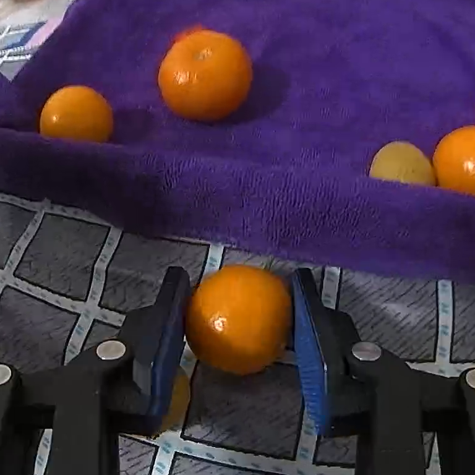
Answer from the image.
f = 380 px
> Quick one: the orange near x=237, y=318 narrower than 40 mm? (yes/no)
yes
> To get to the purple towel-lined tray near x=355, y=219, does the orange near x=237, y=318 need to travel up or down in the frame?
up
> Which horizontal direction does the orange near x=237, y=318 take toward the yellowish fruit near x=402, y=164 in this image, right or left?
right
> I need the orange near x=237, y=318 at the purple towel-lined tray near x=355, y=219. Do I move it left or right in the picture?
right
